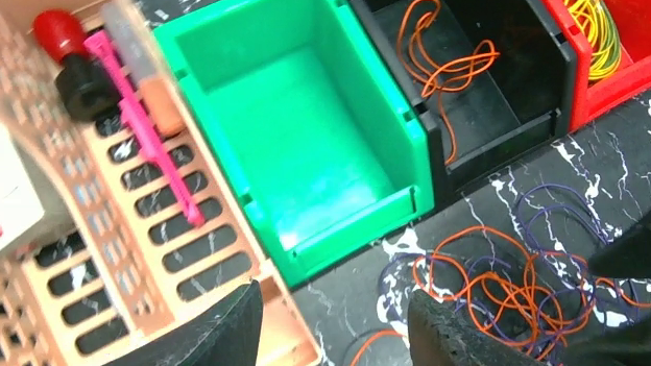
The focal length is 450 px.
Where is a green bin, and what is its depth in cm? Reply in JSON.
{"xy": [311, 124], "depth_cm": 35.8}
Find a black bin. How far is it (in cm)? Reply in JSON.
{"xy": [510, 112], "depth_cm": 37.2}
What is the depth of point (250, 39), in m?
0.322
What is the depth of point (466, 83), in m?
0.369
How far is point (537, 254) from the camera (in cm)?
35.9
